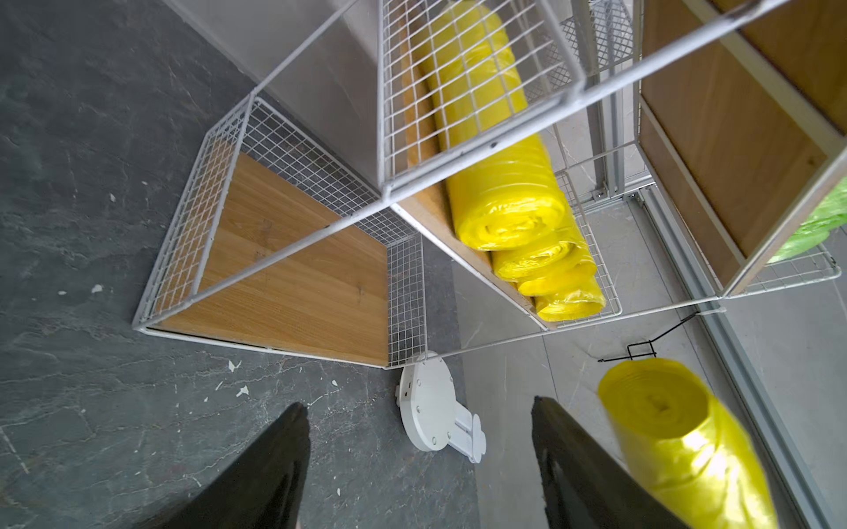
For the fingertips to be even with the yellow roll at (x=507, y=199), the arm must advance 6.0 centimeters.
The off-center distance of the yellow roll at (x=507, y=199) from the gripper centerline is 3.6 centimeters right.
